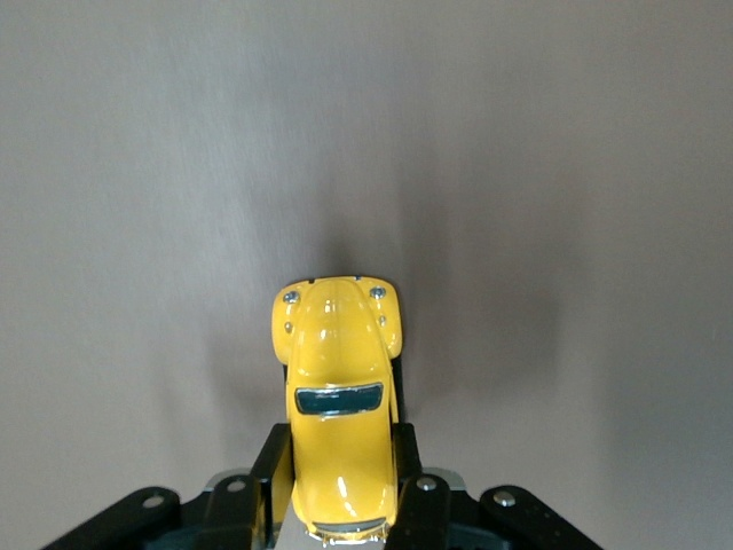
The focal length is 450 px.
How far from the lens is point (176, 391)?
0.178 meters

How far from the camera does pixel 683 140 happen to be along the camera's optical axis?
0.572 feet

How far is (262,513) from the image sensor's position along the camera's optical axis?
0.116m

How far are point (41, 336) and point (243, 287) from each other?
0.265ft

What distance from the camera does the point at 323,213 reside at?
170 millimetres

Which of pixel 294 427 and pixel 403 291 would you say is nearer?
pixel 294 427

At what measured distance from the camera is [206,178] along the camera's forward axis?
0.165 meters

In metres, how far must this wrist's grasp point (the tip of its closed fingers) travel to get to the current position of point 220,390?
0.055

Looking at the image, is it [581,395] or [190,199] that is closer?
[190,199]

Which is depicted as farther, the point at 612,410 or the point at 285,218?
the point at 612,410

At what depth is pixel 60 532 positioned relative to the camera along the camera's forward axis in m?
0.185

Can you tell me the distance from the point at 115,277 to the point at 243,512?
0.111m

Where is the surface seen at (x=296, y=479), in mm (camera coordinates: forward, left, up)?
(154, 26, -70)

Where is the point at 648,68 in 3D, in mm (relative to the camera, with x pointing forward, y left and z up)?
(169, -107, 81)

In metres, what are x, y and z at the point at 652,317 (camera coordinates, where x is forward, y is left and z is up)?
(0.186, -0.119, -0.016)

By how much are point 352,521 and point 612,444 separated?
0.395ft

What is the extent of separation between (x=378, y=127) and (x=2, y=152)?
13.7cm

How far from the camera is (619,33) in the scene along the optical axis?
0.546 ft

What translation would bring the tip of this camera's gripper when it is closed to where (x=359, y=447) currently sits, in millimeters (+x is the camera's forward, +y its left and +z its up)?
(-13, -7, 5)

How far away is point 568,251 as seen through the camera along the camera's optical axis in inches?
7.05

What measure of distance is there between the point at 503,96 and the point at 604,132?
0.141ft

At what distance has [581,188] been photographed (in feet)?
0.575

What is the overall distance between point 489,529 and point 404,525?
0.98 inches

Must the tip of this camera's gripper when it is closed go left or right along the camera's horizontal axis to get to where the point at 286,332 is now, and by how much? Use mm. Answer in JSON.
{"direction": "left", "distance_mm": 20}

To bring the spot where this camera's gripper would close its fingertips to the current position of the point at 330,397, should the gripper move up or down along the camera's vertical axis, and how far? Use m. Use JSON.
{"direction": "up", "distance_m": 0.023}
